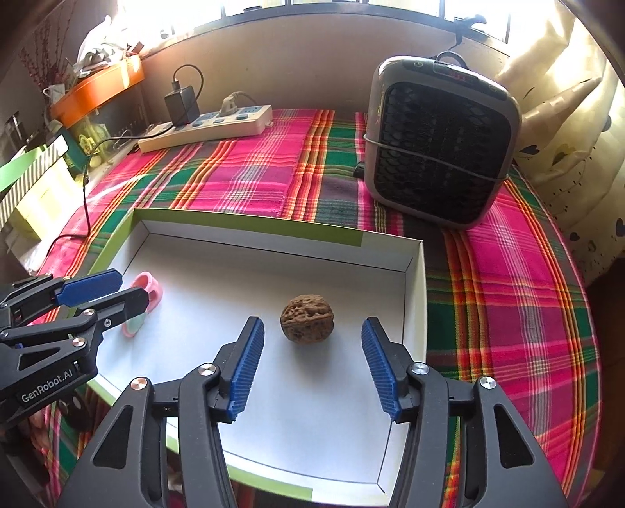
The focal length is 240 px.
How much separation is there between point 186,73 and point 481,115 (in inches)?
22.20

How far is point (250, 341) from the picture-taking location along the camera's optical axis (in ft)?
0.313

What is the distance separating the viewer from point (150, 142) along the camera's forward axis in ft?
1.055

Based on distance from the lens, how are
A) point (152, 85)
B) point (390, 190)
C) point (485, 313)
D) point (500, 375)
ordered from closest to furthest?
point (500, 375) < point (485, 313) < point (390, 190) < point (152, 85)

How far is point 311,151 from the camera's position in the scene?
0.273 metres

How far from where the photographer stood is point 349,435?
106 millimetres

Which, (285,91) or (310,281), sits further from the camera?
(285,91)

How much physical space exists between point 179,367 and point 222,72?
1.728ft

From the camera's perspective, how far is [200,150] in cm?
29.9

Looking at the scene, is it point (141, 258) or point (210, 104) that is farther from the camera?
point (210, 104)

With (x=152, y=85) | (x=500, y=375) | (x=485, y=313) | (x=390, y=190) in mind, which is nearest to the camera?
(x=500, y=375)

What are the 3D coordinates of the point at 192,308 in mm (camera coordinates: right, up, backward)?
(-84, -33, -154)

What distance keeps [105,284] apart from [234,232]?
11.2 centimetres

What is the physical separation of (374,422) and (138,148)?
1.863 ft

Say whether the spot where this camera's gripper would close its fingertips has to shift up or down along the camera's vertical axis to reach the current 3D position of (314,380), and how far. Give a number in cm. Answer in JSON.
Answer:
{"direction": "down", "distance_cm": 3.1}

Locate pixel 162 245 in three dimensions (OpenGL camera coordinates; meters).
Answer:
(-0.135, 0.016, -0.190)

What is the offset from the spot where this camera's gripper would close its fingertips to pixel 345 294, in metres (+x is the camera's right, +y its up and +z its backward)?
(0.021, 0.016, -0.027)

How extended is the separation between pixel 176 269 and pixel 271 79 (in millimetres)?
414

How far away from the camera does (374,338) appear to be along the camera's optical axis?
96 mm

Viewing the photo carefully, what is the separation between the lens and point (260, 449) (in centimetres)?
10.2

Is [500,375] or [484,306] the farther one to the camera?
[484,306]

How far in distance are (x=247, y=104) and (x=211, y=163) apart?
0.626 feet

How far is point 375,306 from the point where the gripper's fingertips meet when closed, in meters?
0.046

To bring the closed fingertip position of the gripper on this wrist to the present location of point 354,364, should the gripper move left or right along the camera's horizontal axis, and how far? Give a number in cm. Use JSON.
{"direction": "right", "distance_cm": 2.4}

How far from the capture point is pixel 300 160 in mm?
259

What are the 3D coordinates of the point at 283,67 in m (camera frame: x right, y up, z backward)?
(-0.053, 0.372, -0.346)

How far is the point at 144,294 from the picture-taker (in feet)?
0.421
